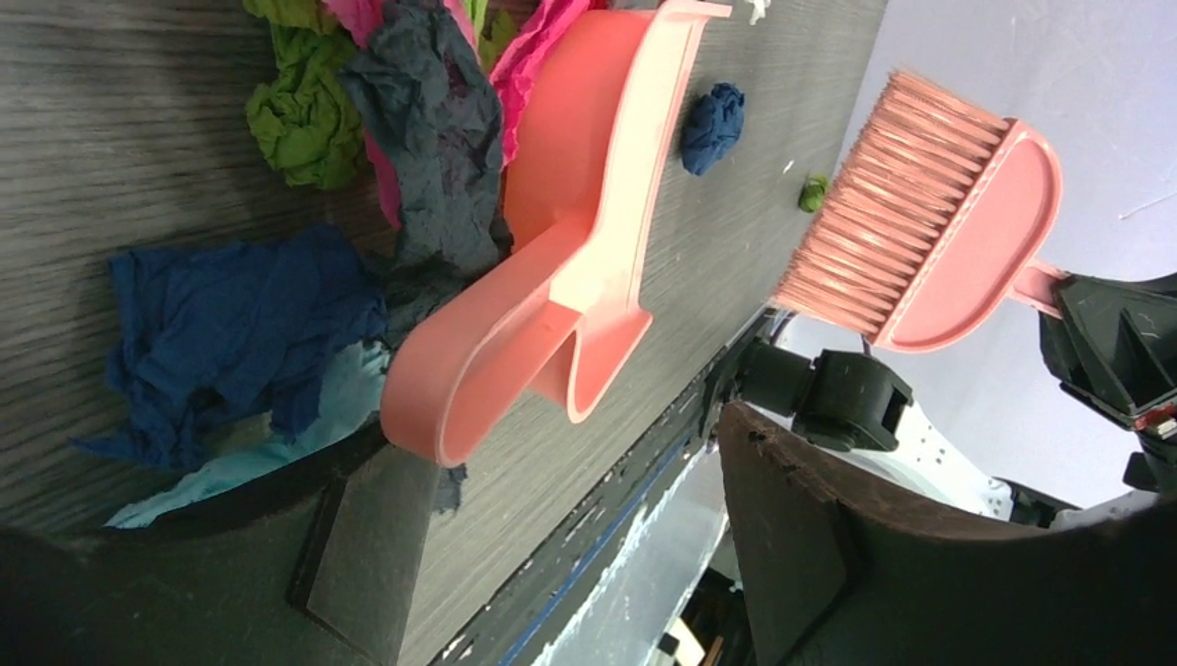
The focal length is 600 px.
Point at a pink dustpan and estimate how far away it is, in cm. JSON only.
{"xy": [542, 329], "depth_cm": 15.0}
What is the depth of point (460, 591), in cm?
24.7
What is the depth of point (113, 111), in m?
0.088
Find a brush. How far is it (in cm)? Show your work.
Pixel: (933, 221)
Edges: (896, 350), (998, 116)
Span in the image = √((998 - 896)² + (350 - 116)²) = 255 px
Actual span ≈ 11.8 cm
Distance from the camera = focal length × actual span / span in the image = 600 × 11.8 / 255 = 27.8 cm
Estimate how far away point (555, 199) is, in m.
0.150
